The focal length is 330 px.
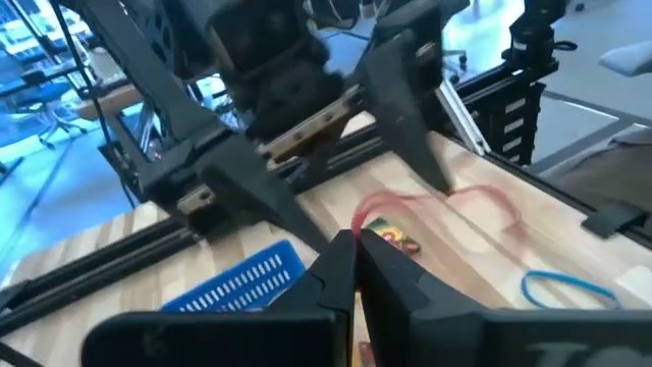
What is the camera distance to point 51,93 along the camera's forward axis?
331.8 cm

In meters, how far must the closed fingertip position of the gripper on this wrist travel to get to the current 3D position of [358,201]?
0.368

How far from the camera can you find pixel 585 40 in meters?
2.527

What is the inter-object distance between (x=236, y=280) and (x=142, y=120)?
2155 millimetres

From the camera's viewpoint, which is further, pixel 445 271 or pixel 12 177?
pixel 12 177

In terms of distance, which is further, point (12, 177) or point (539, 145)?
point (12, 177)

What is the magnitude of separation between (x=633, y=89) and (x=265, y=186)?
2.538 m

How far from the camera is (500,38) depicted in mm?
2818

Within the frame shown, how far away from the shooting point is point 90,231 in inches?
23.90

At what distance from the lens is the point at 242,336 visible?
0.035 m

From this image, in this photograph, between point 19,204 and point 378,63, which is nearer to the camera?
point 378,63

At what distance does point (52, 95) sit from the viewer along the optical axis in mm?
3327

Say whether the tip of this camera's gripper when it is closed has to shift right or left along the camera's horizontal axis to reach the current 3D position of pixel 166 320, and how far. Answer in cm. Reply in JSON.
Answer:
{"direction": "left", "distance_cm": 2.7}

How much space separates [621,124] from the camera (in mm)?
1661

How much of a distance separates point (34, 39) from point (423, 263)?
166.03 inches

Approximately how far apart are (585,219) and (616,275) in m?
0.069

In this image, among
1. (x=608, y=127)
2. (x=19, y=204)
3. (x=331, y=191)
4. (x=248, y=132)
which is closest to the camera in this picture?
(x=248, y=132)

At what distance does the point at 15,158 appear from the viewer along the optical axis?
11.345 ft

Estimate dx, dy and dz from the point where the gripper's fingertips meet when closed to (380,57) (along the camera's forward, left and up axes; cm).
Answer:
(6.2, -1.7, 8.6)

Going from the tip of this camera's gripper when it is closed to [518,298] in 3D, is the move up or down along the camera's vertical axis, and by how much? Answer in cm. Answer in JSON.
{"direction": "down", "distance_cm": 8.6}

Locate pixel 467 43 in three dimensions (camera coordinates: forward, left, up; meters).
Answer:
(2.914, -1.236, 1.276)

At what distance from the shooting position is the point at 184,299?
344 mm

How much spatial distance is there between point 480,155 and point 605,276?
225 mm

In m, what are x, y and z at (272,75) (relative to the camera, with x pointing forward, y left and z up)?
(0.180, 0.030, 0.061)

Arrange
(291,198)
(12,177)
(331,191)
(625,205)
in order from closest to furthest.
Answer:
(291,198), (625,205), (331,191), (12,177)

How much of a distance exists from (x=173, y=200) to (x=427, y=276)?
14.8cm

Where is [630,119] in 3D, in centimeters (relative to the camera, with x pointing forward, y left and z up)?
(168.1, -155.6, 34.5)
